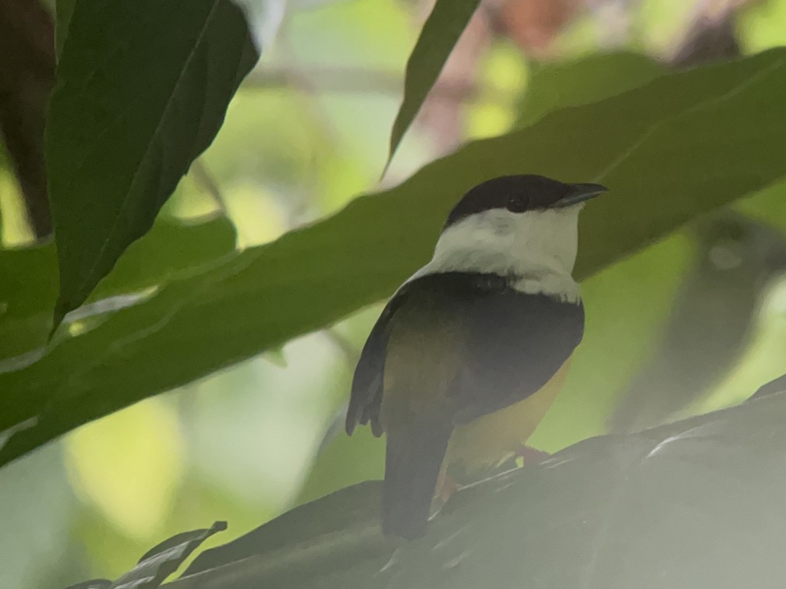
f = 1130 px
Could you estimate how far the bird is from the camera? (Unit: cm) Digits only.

24.6

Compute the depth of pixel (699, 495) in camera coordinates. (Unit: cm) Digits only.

22.6

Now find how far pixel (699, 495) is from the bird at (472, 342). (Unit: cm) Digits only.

5.8

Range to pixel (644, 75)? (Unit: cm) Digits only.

24.7

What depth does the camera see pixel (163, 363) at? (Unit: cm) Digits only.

27.0

